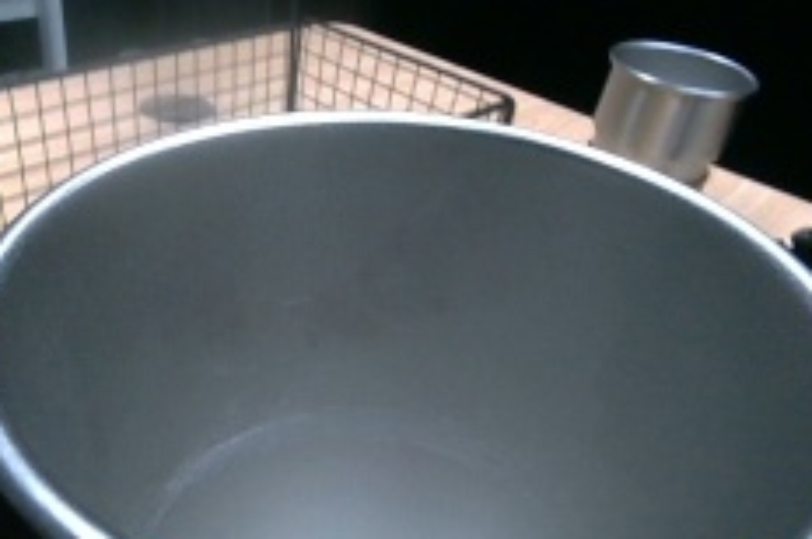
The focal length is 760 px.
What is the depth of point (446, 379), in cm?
11.6
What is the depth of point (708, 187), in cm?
49.2
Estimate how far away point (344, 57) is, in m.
0.623
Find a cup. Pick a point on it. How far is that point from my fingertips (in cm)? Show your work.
Where the fingertips would meet: at (369, 379), depth ≈ 11.4 cm
Cup: at (673, 96), depth ≈ 38.7 cm
Forward = object depth − fingertip depth = 38.7 − 11.4 = 27.3 cm
Right of the fingertips ≈ 17.9 cm
Down from the fingertips ≈ -12.7 cm
Straight-line distance = √(forward² + right² + down²) = √(27.3² + 17.9² + (-12.7)²) = 35.0 cm
